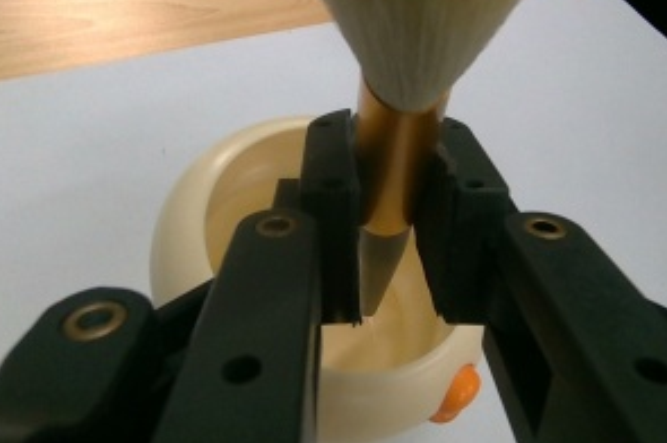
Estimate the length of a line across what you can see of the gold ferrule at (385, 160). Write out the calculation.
Physical size ≈ 1.4 cm
Edge pixels: (357, 157), (427, 166)
Size in the image = √((427 - 357)² + (166 - 157)²) = 71 px
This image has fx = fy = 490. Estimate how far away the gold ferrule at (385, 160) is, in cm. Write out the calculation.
Distance from the camera = focal length · physical size / size in the image = 490 · 1.4 / 71 = 9.7 cm
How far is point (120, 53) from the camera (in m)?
0.306
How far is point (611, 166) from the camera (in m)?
0.357
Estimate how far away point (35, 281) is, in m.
0.199
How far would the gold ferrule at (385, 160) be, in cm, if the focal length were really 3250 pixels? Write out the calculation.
Distance from the camera = focal length · physical size / size in the image = 3250 · 1.4 / 71 = 64.1 cm
